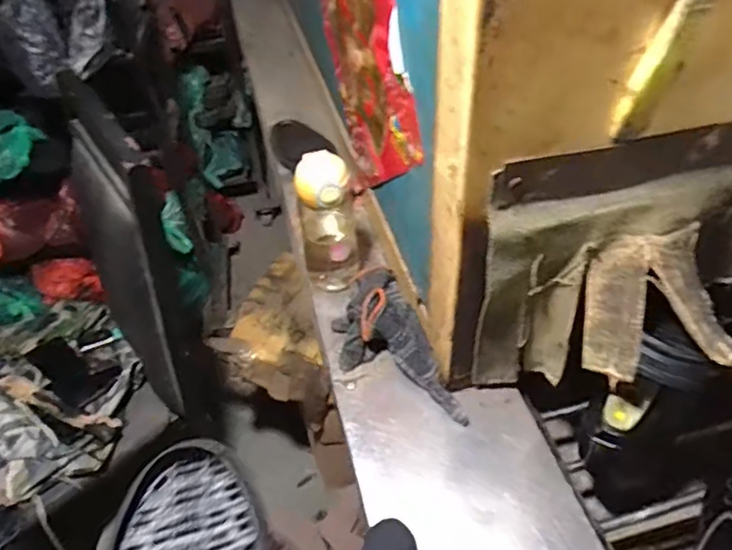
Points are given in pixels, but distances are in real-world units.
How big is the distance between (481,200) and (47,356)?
86.0 cm

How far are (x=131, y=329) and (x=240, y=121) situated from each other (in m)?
0.975

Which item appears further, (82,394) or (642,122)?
(82,394)

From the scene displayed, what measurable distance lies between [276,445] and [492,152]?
3.712 feet

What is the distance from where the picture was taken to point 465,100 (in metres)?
0.416

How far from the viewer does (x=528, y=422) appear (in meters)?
0.633

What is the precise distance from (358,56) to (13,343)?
0.780 metres

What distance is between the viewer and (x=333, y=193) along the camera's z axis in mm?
680

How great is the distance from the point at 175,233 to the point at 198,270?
0.230 metres

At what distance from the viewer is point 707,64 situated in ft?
1.436

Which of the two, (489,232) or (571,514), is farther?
(571,514)

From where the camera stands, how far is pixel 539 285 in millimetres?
549

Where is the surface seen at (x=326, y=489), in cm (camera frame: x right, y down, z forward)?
(-9.2, 49.8, 131.8)

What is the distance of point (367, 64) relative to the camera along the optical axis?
70.0 cm

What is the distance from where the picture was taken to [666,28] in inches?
15.59

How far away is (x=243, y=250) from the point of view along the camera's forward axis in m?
1.950

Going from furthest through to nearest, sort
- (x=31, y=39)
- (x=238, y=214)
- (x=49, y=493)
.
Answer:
(x=238, y=214)
(x=31, y=39)
(x=49, y=493)

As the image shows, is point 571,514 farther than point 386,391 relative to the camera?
No

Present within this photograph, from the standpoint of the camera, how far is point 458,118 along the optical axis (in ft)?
1.415

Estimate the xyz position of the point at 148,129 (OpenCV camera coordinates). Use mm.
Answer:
(-508, -340, 1330)

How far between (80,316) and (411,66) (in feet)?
2.750

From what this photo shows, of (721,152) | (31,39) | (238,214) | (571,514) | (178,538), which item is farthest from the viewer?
(238,214)

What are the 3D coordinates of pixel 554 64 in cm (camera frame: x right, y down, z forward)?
(13.5, -15.1, 40.9)
